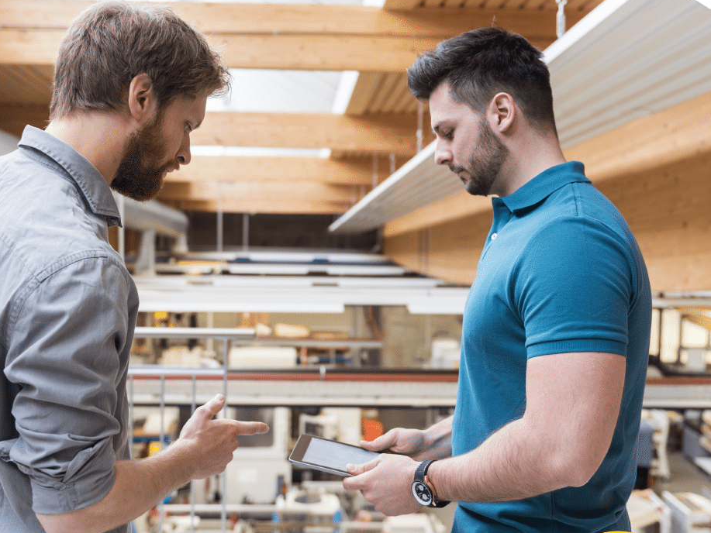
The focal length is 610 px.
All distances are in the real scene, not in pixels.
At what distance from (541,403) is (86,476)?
628 millimetres

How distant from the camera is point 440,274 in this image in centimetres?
522

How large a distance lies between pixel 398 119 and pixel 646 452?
123 inches

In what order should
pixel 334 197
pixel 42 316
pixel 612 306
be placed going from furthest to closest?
pixel 334 197 > pixel 612 306 > pixel 42 316

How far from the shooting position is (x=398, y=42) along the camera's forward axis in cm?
222

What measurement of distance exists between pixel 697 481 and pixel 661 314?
1.61 m

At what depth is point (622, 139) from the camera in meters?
2.80

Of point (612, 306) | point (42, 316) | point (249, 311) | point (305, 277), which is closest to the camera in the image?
point (42, 316)

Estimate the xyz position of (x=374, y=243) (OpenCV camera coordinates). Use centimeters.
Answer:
(16, -20, 556)

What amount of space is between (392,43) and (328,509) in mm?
3577

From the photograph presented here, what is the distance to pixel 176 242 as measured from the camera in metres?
5.70

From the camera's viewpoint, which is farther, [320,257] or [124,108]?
[320,257]

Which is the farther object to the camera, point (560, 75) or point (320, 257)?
point (320, 257)

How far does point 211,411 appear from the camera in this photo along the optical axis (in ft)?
3.43

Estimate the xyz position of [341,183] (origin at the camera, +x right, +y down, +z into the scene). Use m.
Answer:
(-0.17, -0.92, 6.89)

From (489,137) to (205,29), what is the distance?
1253 mm

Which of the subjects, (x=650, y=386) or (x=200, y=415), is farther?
(x=650, y=386)

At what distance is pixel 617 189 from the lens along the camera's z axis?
9.45 ft

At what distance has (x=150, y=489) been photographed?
861 millimetres

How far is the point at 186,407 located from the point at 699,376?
3364 mm

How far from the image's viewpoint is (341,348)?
434cm

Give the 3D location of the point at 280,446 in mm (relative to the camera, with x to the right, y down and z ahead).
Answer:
(-583, 1390, 4656)

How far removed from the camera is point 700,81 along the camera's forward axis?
1702mm
